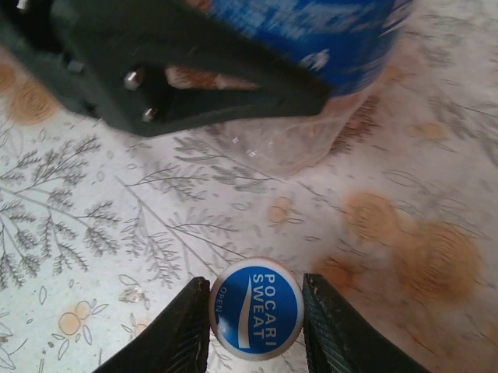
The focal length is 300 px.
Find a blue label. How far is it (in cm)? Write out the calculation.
Location: (254, 303)
Opposite edges: (256, 266), (256, 353)
Size in pixels = 353 - 266 = 87 px
Real size ~ 2.4 cm
Distance from the camera = focal length * real size / size in pixels = 300 * 2.4 / 87 = 8.3 cm
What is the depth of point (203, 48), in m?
0.08
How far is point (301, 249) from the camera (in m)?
0.17
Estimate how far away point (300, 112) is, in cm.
11.1
